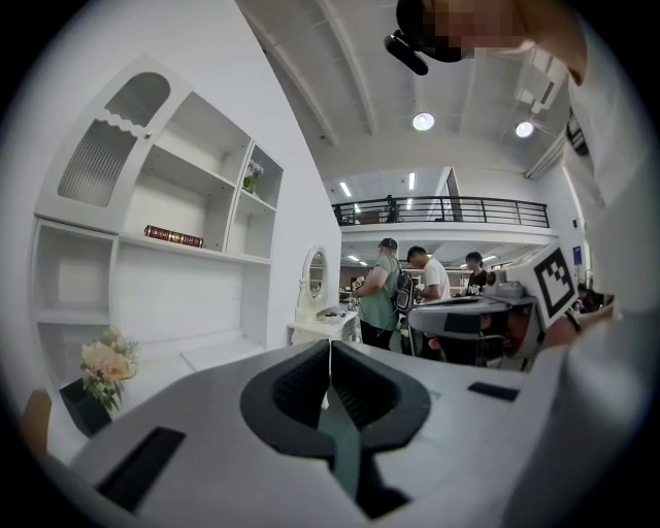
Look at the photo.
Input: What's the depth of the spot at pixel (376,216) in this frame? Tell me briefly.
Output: The spot at pixel (376,216) sits about 15.4 feet away.
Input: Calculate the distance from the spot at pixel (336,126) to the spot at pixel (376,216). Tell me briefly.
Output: It's about 11.1 feet.
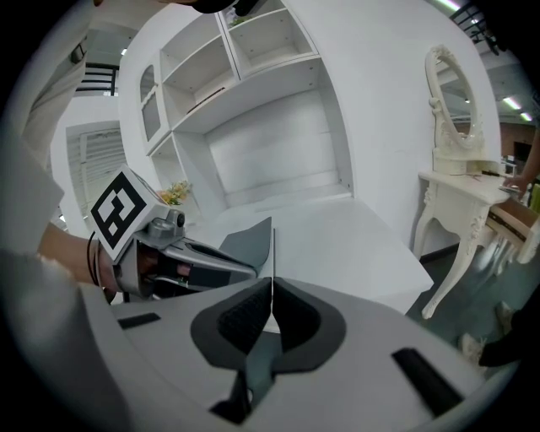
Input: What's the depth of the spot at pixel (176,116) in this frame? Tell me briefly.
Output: The spot at pixel (176,116) sits about 1.5 feet away.
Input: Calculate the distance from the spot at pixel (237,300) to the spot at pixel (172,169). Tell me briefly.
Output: It's about 3.2 feet.
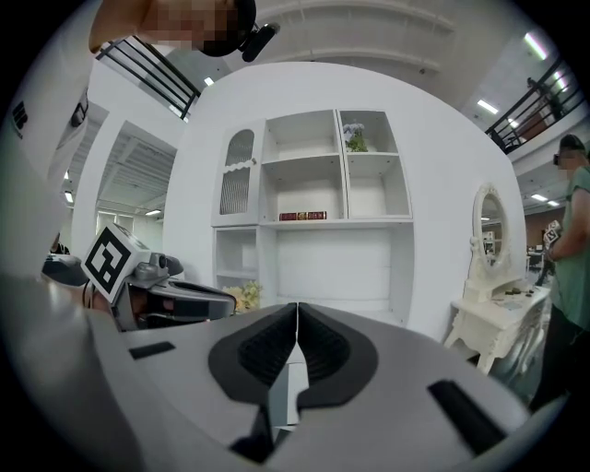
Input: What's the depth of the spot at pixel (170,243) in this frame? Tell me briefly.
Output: The spot at pixel (170,243) sits about 3.8 feet away.
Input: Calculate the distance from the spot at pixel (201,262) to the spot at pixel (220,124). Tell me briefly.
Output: It's about 4.5 feet.
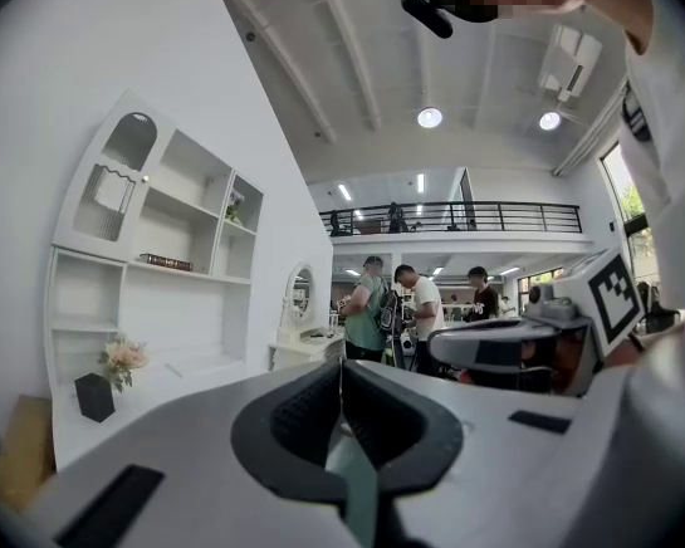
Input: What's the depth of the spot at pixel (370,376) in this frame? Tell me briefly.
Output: The spot at pixel (370,376) sits about 0.3 feet away.
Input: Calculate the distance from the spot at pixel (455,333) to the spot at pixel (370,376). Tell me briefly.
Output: It's about 0.3 feet.
